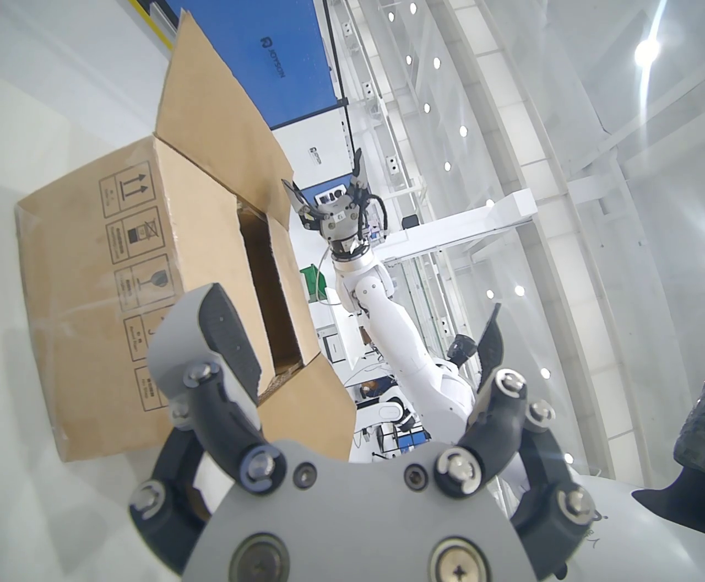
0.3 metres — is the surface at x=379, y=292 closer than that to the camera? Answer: No.
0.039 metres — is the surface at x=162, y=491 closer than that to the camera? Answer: No.
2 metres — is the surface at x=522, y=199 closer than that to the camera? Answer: No.
